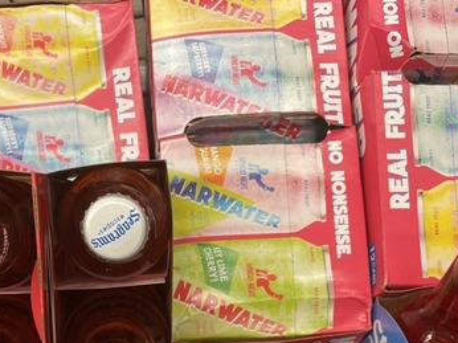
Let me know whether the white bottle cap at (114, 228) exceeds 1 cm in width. yep
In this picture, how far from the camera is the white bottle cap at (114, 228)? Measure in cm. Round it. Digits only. 38
